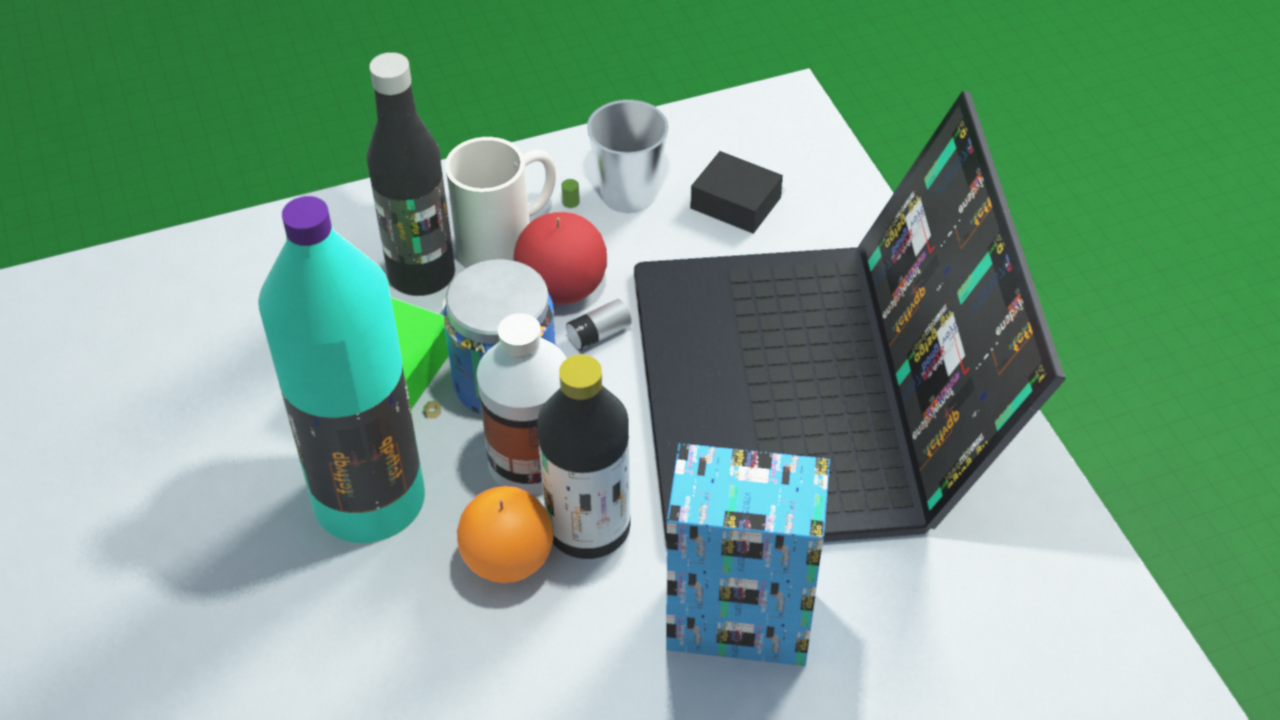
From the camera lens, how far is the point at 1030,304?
1173mm

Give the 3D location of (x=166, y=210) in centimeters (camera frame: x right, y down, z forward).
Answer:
(-79.3, -25.0, 275.3)

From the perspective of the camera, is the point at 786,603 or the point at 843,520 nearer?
the point at 786,603

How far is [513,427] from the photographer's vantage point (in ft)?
4.018

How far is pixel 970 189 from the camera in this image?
128.0 cm

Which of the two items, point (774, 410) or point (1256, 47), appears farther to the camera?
point (1256, 47)

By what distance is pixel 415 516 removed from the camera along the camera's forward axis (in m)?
1.274

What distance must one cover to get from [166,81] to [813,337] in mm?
1942

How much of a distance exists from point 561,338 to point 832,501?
11.05 inches

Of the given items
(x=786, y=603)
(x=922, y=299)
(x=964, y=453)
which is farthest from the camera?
(x=922, y=299)

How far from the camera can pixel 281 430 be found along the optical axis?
1.333 m

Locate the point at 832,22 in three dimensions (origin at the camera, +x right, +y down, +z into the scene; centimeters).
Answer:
(35.9, -63.0, 306.7)

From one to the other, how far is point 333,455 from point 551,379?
167 mm

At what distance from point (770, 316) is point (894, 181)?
4.774 feet

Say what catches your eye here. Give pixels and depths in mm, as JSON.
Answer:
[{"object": "block", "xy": [736, 191], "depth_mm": 1469}, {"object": "laptop", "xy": [862, 347], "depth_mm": 1369}]

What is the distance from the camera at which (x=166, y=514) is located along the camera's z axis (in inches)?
50.38

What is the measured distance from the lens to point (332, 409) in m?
1.136

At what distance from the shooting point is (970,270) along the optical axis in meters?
1.259
